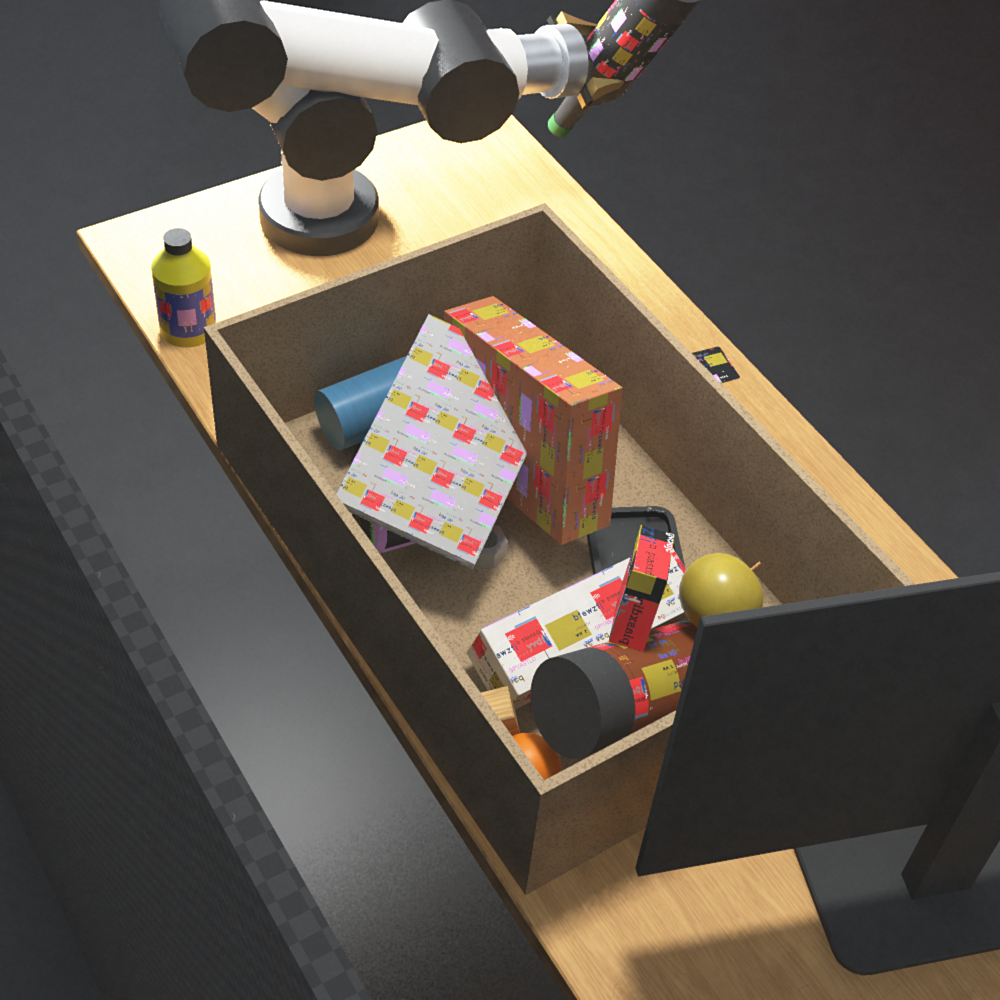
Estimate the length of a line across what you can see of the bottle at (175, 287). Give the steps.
Real size ≈ 6.2 cm
Edge pixels: (154, 290), (212, 284)
Size in pixels = sqrt((212 - 154)^2 + (290 - 284)^2) = 58 px
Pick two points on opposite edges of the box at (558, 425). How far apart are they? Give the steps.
Real size ≈ 22.6 cm
Edge pixels: (519, 315), (595, 530)
Size in pixels = sqrt((595 - 519)^2 + (530 - 315)^2) = 228 px
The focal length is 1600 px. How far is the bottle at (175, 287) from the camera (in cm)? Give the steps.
Distance from the camera = focal length * real size / size in pixels = 1600 * 6.2 / 58 = 171.0 cm
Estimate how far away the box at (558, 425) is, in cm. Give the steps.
Distance from the camera = focal length * real size / size in pixels = 1600 * 22.6 / 228 = 158.6 cm
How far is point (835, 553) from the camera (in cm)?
147.6
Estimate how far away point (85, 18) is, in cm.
373.9
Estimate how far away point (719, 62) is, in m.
3.775
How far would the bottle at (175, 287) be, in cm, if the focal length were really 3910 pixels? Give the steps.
Distance from the camera = focal length * real size / size in pixels = 3910 * 6.2 / 58 = 418.0 cm
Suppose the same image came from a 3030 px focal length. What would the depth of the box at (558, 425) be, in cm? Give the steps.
Distance from the camera = focal length * real size / size in pixels = 3030 * 22.6 / 228 = 300.3 cm
